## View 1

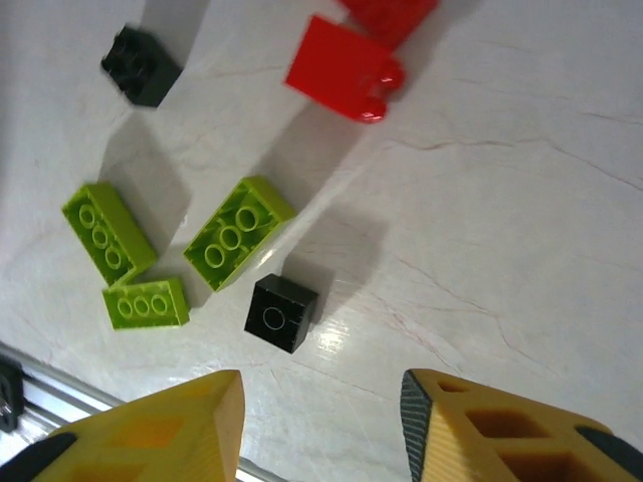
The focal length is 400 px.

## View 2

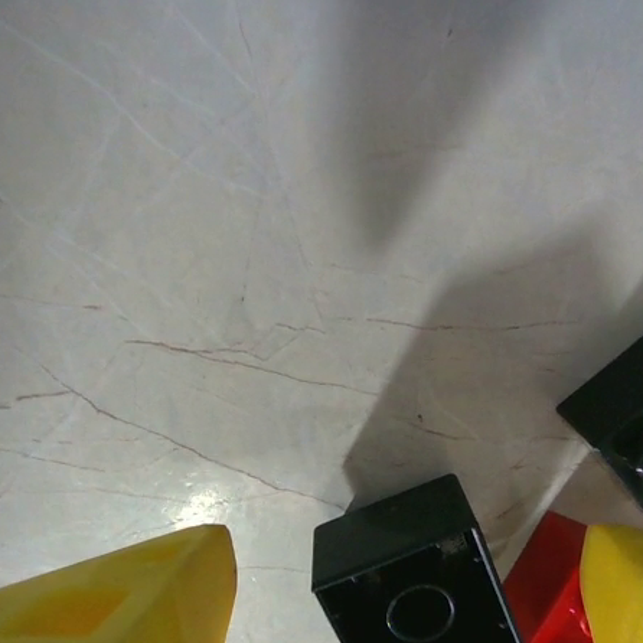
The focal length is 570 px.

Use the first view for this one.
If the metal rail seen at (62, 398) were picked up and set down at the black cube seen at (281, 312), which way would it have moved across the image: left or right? Right
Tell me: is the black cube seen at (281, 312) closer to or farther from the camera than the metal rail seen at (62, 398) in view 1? Closer
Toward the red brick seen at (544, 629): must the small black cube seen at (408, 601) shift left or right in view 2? Right
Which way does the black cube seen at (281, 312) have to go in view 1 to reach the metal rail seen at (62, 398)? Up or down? Down
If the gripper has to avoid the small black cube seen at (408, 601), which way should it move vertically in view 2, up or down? Up
